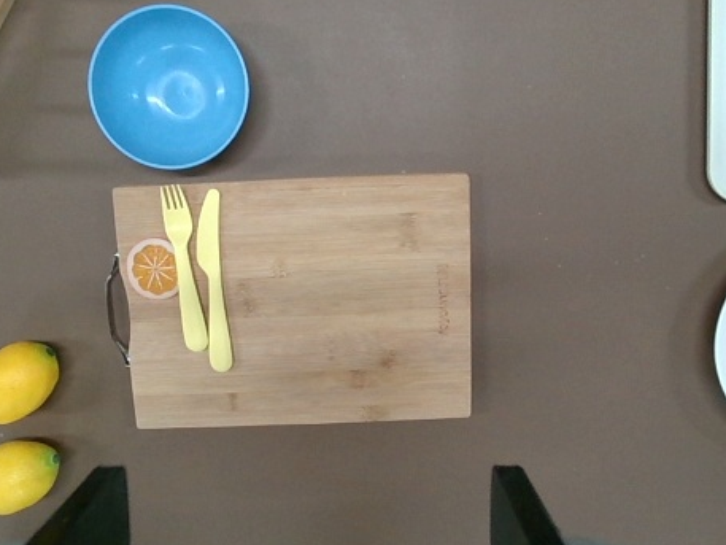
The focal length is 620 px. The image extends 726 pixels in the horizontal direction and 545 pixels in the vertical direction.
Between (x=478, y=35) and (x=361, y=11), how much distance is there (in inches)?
4.30

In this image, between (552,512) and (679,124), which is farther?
(552,512)

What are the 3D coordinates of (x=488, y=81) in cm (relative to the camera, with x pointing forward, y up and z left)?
(56.3, 17.6, -11.5)

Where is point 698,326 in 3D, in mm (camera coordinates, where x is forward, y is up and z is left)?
(615, -53, -331)

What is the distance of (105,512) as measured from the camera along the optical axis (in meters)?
0.14

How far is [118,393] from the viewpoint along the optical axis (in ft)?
2.00

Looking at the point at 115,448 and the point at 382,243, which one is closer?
the point at 382,243

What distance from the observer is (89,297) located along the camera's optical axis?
1.939 feet

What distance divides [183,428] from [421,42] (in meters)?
0.44

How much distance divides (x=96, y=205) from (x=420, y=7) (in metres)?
0.35

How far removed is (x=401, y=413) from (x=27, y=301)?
379 millimetres

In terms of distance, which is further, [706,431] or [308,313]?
[706,431]

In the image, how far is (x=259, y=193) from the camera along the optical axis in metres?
0.56

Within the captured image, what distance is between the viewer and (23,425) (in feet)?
2.01

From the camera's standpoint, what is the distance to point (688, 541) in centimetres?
65.6

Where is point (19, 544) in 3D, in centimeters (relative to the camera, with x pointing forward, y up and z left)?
(63.5, -28.0, 35.5)

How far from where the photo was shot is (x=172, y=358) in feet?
1.94

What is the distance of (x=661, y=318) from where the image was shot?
0.61 metres

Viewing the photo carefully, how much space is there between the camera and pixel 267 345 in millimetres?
591

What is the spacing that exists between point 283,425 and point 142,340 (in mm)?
161

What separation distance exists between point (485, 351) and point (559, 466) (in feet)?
0.48
